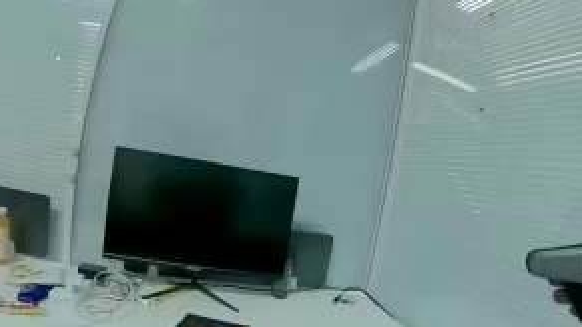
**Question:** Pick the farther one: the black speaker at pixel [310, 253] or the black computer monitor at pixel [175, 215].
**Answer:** the black speaker

